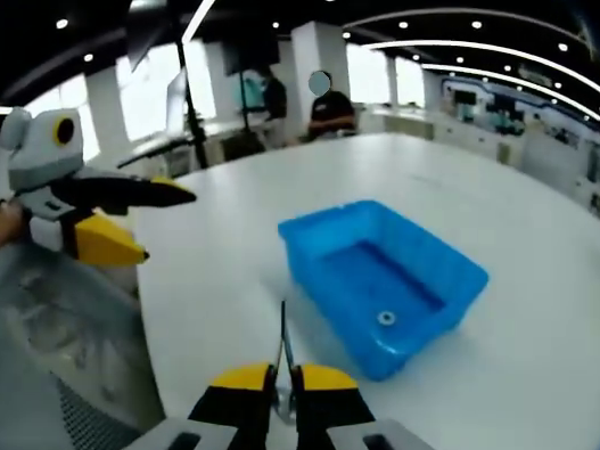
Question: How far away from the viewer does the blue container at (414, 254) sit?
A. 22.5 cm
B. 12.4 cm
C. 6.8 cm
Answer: A.

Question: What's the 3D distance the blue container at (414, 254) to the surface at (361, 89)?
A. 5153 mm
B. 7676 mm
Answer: A.

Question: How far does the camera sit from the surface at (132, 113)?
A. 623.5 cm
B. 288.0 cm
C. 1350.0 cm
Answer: B.

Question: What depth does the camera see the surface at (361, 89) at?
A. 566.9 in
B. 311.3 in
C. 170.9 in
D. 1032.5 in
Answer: C.

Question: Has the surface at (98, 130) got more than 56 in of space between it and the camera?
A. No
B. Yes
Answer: B.

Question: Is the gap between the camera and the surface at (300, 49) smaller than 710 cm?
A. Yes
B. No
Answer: A.

